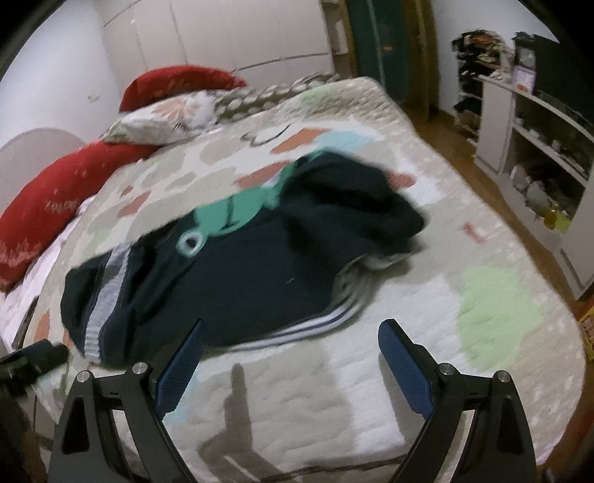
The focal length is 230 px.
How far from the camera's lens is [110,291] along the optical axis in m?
0.191

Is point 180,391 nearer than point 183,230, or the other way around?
point 180,391

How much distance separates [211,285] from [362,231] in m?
0.124

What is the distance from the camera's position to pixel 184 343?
8.5 centimetres

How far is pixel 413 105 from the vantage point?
2.080m

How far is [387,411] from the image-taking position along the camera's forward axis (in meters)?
0.104

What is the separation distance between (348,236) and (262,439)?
139 millimetres

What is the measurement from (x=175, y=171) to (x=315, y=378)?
48.1 cm

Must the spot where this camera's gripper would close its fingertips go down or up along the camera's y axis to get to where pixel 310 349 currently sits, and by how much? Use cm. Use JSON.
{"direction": "down", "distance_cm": 2.4}

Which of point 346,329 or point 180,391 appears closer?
point 180,391

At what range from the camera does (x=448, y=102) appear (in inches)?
62.47

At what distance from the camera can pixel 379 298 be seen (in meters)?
0.152

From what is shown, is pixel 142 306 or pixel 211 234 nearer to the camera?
pixel 142 306

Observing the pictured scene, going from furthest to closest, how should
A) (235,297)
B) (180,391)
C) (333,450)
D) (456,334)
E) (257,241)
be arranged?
1. (257,241)
2. (235,297)
3. (456,334)
4. (333,450)
5. (180,391)

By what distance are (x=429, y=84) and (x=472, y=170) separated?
1385mm

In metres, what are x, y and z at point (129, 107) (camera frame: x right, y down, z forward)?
(-0.609, -0.551, 0.547)

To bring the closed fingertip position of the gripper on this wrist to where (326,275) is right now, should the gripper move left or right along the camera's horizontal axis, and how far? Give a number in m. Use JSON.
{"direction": "right", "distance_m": 0.019}

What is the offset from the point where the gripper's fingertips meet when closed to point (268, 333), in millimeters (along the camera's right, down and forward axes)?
(-17, 15, 14)

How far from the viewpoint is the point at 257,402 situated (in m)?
0.121

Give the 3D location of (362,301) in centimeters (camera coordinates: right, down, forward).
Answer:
(4.6, 3.0, 14.4)

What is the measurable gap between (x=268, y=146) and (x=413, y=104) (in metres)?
2.804

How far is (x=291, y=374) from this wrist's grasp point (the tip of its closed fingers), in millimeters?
38

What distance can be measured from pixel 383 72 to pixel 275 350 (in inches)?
129.00

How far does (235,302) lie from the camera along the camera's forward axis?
0.531 ft

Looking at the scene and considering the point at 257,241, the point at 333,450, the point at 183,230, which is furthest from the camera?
the point at 183,230

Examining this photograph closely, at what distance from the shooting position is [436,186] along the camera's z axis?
22.7 centimetres

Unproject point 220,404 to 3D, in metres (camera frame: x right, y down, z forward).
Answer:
(-0.048, 0.098, 0.123)
